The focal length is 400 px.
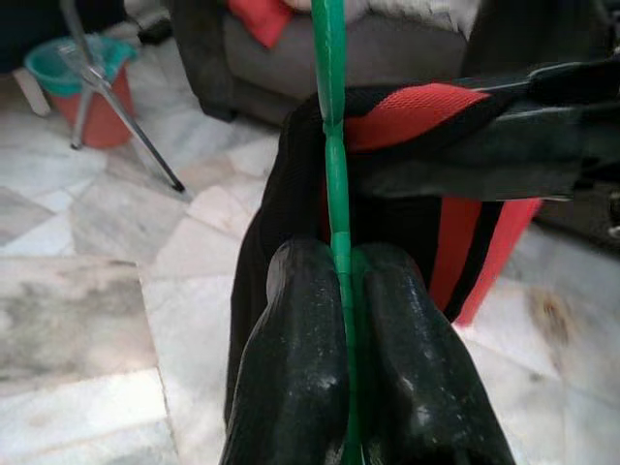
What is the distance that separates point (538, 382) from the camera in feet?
2.88

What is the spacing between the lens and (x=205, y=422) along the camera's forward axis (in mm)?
739

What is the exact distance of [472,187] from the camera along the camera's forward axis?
117 millimetres

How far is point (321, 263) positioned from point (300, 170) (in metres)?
0.04

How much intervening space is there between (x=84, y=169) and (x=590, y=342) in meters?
1.41

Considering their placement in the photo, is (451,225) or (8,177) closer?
(451,225)

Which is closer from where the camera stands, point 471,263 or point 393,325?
point 393,325

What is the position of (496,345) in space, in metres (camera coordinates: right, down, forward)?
(0.435, 0.267, 0.919)

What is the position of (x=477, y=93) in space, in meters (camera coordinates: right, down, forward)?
(0.043, -0.036, 0.102)

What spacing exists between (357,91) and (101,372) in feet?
2.83

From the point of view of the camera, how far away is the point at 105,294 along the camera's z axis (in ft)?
2.86

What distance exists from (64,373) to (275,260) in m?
0.87

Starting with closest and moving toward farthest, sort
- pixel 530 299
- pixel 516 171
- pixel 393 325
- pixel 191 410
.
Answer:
pixel 393 325
pixel 516 171
pixel 191 410
pixel 530 299

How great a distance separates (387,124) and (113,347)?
0.87 meters

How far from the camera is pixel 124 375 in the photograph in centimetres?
77.5

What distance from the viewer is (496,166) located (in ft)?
0.37

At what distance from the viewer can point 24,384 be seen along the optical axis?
2.457ft

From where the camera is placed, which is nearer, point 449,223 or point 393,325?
point 393,325

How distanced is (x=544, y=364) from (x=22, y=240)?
1274 mm

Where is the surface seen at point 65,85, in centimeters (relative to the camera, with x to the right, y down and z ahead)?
(-61.4, -36.5, 96.2)

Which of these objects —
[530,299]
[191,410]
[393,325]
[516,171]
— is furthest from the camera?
[530,299]

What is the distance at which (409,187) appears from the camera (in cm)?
11.5

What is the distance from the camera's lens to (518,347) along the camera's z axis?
36.40 inches
